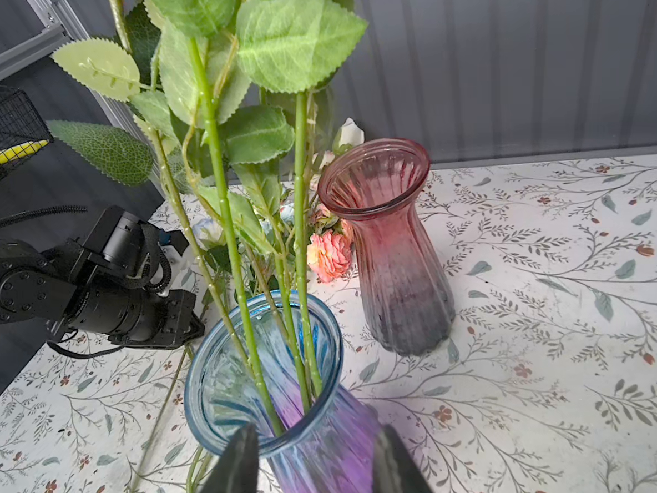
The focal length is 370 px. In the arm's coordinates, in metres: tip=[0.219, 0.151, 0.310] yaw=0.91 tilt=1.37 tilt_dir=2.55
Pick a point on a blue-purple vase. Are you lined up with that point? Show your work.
Blue-purple vase: pixel (322, 490)
Where the gripper would land, going straight down: below the image
Offset right in the image ≈ -0.053 m
Offset up in the image ≈ 0.052 m
Image right, in the arm's axes = (cos(yaw), sin(yaw)) = (cos(0.91), sin(0.91)) = (0.614, 0.790)
Image up, in the arm's axes = (-sin(yaw), cos(yaw)) = (-0.790, 0.614)
Move = offset right × image right + offset up × image up = -0.053 × (0.614, 0.790) + 0.052 × (-0.790, 0.614) = (-0.074, -0.010) m
New position = tip + move = (0.219, 0.151) + (-0.074, -0.010) = (0.145, 0.141) m
Distance to move = √((-0.074)² + (-0.010)²) = 0.075 m
Lined up (within 0.02 m)? 0.075 ≥ 0.02, so no
